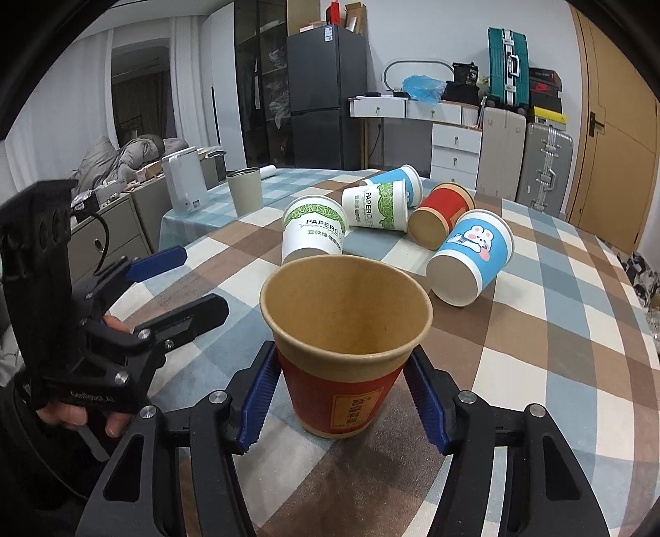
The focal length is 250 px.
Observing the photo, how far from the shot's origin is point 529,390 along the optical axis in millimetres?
151

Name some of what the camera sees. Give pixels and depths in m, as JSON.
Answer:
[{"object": "white appliance", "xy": [184, 182], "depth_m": 0.736}, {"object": "blue cup", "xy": [411, 184], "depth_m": 0.376}, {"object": "checked tablecloth", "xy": [536, 372], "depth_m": 0.162}]

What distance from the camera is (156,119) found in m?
2.738

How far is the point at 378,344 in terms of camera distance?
136 millimetres

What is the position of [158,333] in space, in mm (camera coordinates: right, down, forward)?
(-77, 21, 87)

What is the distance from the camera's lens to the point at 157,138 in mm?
1320

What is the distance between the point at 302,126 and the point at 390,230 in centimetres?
247.1

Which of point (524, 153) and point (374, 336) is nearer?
point (374, 336)

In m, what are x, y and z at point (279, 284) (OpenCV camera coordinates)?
(-0.026, 0.000, 0.107)

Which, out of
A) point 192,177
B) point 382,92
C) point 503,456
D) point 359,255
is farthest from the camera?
point 382,92

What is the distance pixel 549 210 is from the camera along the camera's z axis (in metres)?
1.397

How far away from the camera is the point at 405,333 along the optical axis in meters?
0.112

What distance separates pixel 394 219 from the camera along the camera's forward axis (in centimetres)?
33.6

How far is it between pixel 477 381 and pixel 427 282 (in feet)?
0.415

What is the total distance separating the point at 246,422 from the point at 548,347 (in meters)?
0.262

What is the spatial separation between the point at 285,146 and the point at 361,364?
10.736 ft

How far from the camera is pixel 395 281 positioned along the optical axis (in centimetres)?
11.8

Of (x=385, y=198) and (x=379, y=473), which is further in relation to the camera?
(x=385, y=198)
